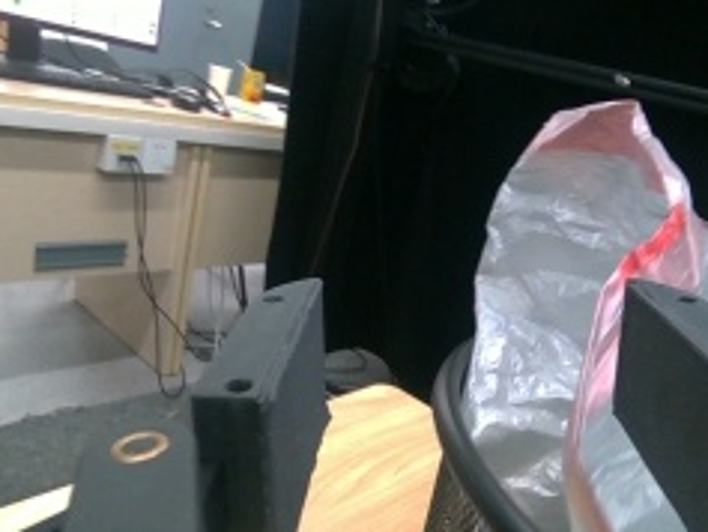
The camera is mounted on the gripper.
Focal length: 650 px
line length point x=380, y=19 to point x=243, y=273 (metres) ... 1.15
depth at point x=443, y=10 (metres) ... 1.49
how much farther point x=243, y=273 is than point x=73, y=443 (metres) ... 0.83
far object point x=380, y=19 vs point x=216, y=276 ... point x=216, y=276
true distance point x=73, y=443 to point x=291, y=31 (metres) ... 1.47
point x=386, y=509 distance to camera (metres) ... 0.57
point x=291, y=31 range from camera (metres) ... 2.25
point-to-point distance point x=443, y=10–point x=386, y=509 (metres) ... 1.22
